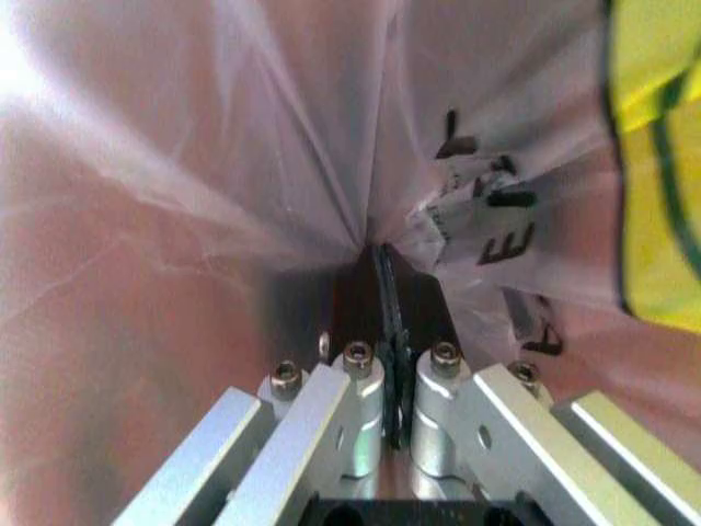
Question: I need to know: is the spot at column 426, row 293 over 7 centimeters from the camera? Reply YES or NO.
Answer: YES

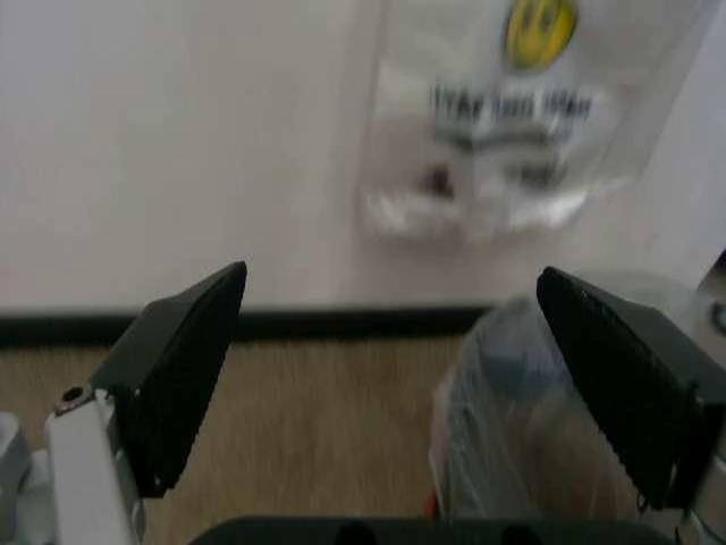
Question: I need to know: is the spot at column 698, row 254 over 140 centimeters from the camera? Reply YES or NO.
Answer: NO

